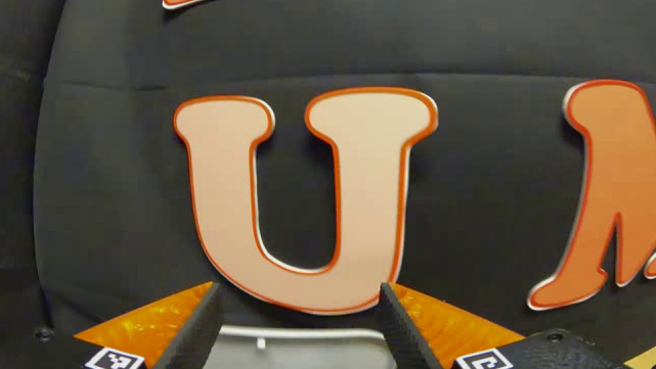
In the real scene, the surface at x=444, y=16 and the surface at x=278, y=33 are separated by two hundred fourteen millimetres, point to point.
Measured from the camera, the surface at x=490, y=213 is three hundred thirty-six millimetres away.
The surface at x=390, y=223 lies at roughly three hundred fifty-six millimetres from the camera.
Comparing how far the surface at x=291, y=46 and the surface at x=411, y=105 are from the camera, the nearer is the surface at x=411, y=105.
The real-world distance between the surface at x=411, y=105 and the surface at x=390, y=223 is approximately one hundred forty-five millimetres.
The straight-line distance between the surface at x=474, y=132 and the surface at x=490, y=213 is one hundred four millimetres.
The depth of the surface at x=474, y=132 is three hundred twenty-eight millimetres.
The surface at x=444, y=16 lies at roughly three hundred twenty-seven millimetres from the camera.
